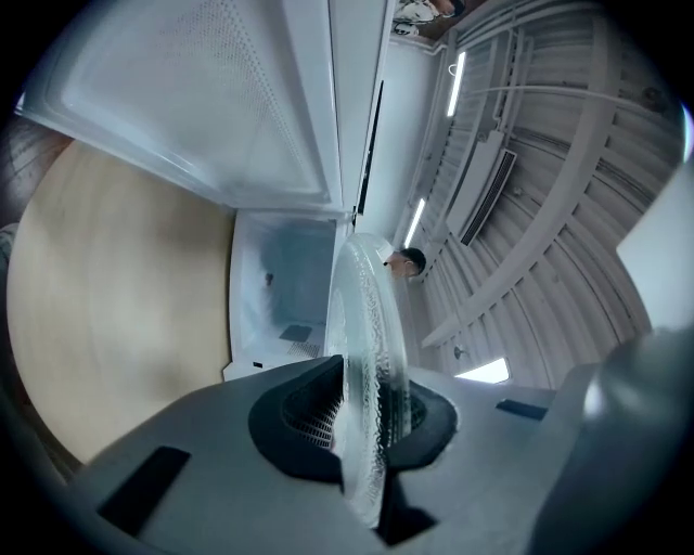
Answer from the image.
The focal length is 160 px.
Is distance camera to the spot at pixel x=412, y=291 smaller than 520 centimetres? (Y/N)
Y
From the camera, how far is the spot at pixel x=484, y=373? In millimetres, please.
About 1145 millimetres
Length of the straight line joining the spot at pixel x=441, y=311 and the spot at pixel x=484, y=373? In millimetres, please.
About 1934 millimetres
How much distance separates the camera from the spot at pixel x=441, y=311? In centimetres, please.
About 297.1 centimetres
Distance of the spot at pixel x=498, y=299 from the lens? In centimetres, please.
About 168.0 centimetres
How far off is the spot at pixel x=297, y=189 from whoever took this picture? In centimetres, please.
About 21.1 centimetres
